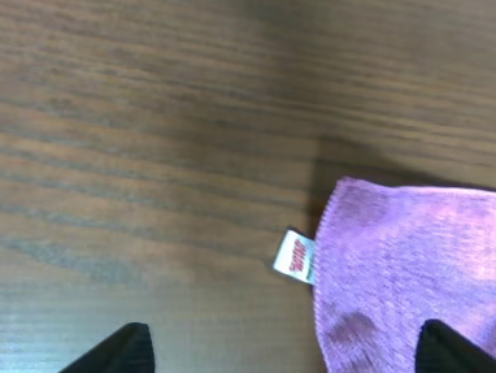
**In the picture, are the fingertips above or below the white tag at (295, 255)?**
below

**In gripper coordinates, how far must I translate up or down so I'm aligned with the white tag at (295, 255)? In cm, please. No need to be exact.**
down 5 cm

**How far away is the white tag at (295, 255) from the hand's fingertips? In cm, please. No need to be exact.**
11 cm

